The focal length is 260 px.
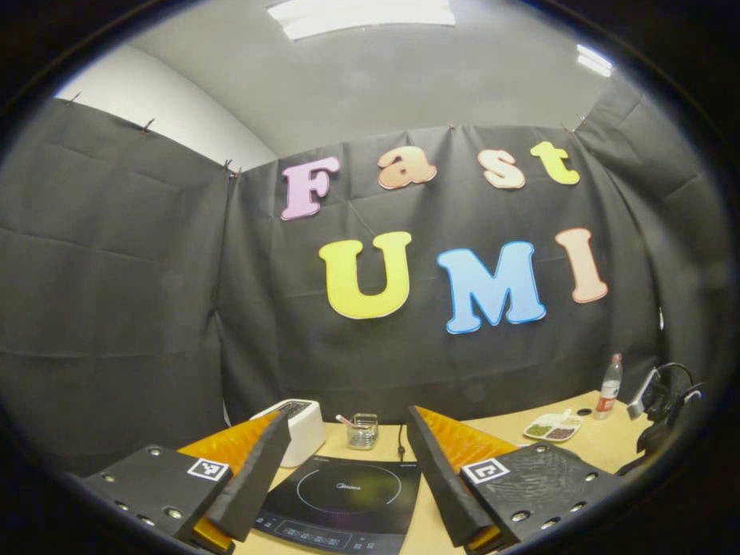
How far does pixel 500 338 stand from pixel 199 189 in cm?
156.7

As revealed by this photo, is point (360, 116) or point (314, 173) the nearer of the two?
point (314, 173)

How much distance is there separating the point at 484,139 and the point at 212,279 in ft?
4.92

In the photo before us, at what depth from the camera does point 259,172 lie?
121.5 centimetres

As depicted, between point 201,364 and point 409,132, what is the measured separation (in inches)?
60.49

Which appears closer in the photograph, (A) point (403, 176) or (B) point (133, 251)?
(B) point (133, 251)

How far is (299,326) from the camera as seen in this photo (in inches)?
37.53

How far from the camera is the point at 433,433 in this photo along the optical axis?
0.374 ft

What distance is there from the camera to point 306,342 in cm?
93.4

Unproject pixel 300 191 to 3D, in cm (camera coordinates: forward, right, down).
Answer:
(110.3, -31.9, -46.2)

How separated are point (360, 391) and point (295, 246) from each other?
27.97 inches

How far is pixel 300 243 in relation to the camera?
3.373 ft

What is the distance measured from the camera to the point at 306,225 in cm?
104.2

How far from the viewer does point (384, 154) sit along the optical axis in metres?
1.06

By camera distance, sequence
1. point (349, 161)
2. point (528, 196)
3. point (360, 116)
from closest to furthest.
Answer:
point (528, 196), point (349, 161), point (360, 116)

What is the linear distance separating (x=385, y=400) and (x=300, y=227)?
0.87 meters

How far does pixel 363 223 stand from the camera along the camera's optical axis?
0.99 meters

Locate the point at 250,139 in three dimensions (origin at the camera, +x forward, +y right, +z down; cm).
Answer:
(193.2, -112.2, -153.7)

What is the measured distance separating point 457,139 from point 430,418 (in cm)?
128.1

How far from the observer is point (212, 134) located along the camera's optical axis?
4.719ft

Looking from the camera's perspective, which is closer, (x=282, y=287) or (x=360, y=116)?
(x=282, y=287)

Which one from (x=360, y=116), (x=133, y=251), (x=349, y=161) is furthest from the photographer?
(x=360, y=116)

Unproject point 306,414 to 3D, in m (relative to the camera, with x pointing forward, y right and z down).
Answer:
(0.601, -0.170, 0.432)
